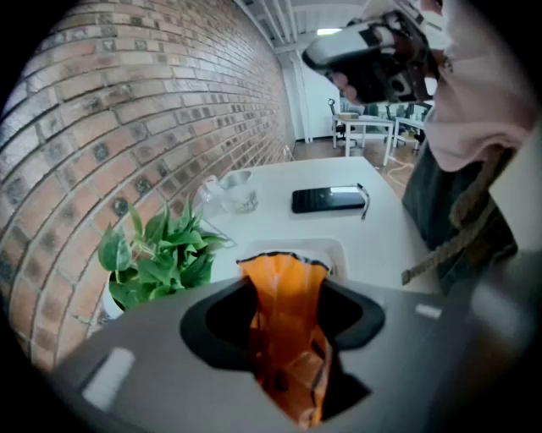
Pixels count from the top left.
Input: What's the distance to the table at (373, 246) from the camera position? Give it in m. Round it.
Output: ~0.18 m.
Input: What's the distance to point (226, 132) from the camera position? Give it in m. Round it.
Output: ~0.55 m.
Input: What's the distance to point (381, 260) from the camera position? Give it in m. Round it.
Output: ~0.16 m.
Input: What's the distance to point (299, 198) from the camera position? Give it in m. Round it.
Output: ~0.30 m.
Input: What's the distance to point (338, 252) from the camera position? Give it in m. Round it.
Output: ~0.19 m.
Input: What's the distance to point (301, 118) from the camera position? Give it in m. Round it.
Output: ~2.67 m.
